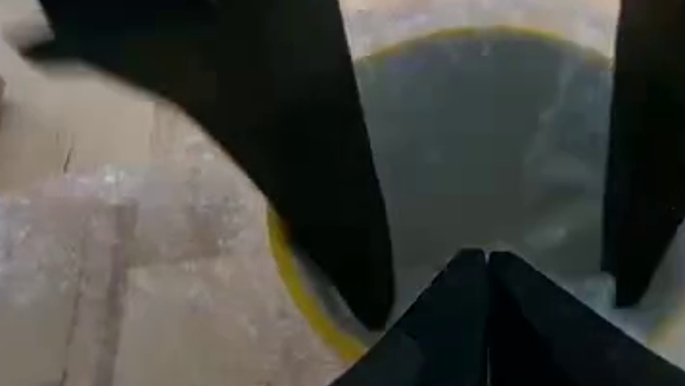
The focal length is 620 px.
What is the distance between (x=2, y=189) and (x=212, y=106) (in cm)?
22.5

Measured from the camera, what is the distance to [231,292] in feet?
0.829

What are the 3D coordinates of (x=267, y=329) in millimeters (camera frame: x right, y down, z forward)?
(-27, 51, 242)

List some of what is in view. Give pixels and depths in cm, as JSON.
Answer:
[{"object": "mug", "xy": [490, 143], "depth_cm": 17.1}]

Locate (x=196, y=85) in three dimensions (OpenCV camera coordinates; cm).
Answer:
(-2.4, -1.8, 11.0)

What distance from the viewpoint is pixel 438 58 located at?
166 millimetres

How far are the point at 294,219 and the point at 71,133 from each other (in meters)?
0.219

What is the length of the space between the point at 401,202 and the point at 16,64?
260 millimetres

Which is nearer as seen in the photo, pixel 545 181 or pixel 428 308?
pixel 428 308

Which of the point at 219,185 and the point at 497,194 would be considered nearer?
the point at 497,194

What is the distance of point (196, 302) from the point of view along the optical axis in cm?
25.3

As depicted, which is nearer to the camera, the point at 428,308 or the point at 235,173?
the point at 428,308

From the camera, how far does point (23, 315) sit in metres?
0.260

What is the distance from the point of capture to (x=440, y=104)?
0.169 meters

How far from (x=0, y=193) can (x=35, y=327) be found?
0.073 metres

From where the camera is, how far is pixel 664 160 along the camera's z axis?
111mm

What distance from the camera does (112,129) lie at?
0.311m

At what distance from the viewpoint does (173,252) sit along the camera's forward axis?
267 mm
